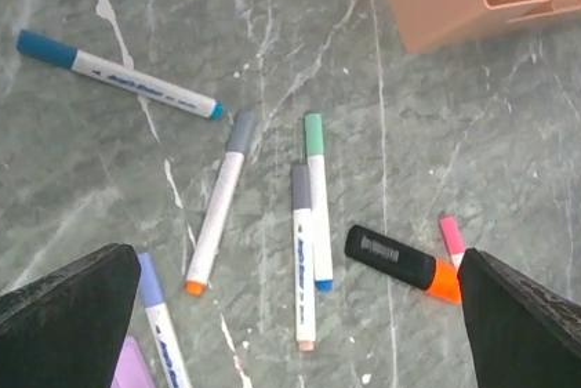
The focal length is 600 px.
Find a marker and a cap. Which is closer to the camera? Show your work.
Marker: at (39, 47), depth ≈ 32.8 cm
Cap: at (298, 194), depth ≈ 40.5 cm
Compare the depths: 32.8 < 40.5
Answer: marker
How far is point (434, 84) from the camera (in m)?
0.506
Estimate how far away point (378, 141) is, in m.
0.461
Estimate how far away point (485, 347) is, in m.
0.126
